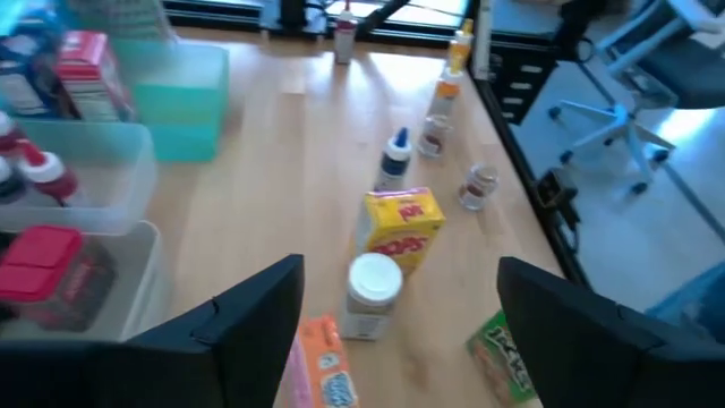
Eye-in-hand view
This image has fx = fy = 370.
Depth to the jar at (376, 273), please. Round it.
31 cm
What about the pink-capped bottle at (41, 168), within 20 cm of the jaw tips? (Y/N)
N
Check the distance from my fingertips to the green box at (492, 347). Round it.
29 cm
Calculate the end-effector-frame translation, excluding approach, that aligns the gripper with the jar at (376, 273). Round it.
left 0 cm / down 10 cm
